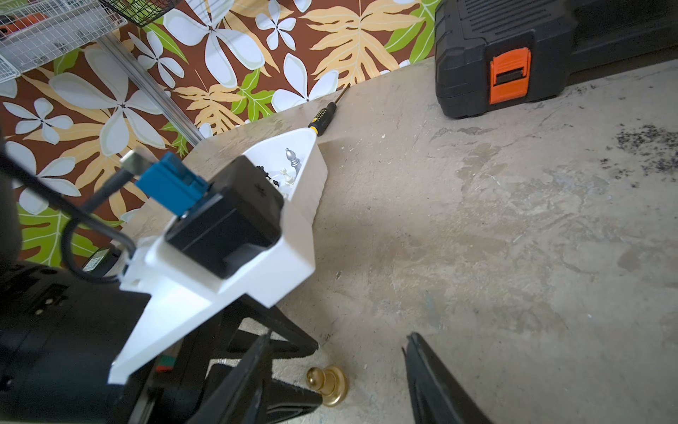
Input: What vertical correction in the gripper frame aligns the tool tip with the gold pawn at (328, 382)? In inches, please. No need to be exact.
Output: 4 inches down.
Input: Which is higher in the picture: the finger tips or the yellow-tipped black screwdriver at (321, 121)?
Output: The yellow-tipped black screwdriver at (321, 121).
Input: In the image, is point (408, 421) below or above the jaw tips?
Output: Below.
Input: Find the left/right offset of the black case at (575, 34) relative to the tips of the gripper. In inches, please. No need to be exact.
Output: 9 inches to the right.
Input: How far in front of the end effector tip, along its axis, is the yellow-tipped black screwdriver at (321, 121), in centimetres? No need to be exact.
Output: 42 centimetres.
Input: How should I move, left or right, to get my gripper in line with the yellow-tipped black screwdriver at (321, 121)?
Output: Left.
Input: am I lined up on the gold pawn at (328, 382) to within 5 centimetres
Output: No.
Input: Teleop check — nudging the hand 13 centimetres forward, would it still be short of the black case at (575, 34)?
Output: Yes.
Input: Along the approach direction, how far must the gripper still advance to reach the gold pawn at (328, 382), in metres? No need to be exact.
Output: 0.04 metres.
